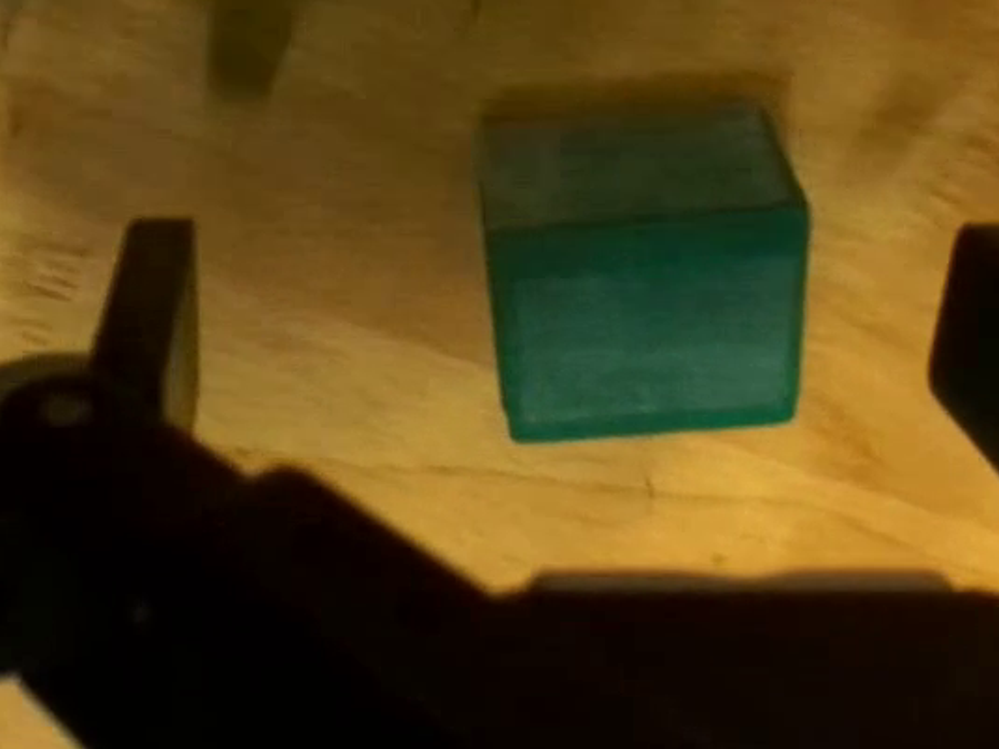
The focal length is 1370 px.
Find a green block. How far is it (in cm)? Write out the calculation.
Location: (641, 200)
Opposite edges: (637, 111), (663, 431)
Apparent size = √((663 - 637)² + (431 - 111)²) = 321 px
True size ≈ 4.2 cm
Depth = focal length × true size / apparent size = 1370 × 4.2 / 321 = 17.9 cm
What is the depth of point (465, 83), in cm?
18.6
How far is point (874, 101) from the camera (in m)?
0.185
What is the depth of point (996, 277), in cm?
15.1
